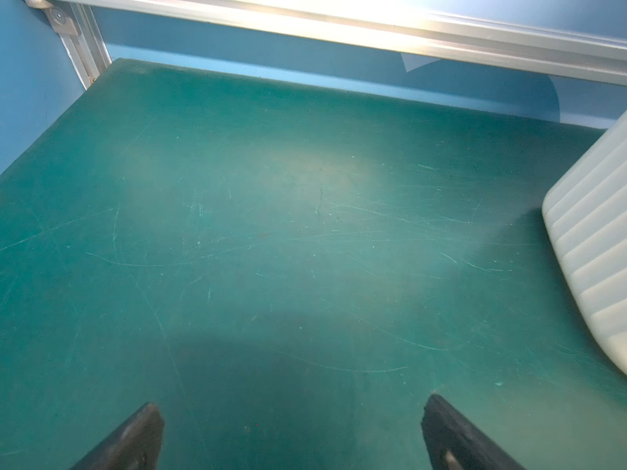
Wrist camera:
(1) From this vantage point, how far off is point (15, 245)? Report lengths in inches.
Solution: Roughly 6.5 inches.
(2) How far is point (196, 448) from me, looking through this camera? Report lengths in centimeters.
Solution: Roughly 12.1 centimeters.
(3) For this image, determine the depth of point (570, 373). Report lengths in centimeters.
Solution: Roughly 18.5 centimeters.
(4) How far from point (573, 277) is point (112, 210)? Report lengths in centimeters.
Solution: Roughly 36.0 centimeters.
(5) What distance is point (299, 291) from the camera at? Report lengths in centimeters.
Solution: Roughly 18.4 centimeters.
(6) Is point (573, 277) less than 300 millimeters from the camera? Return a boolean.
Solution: True
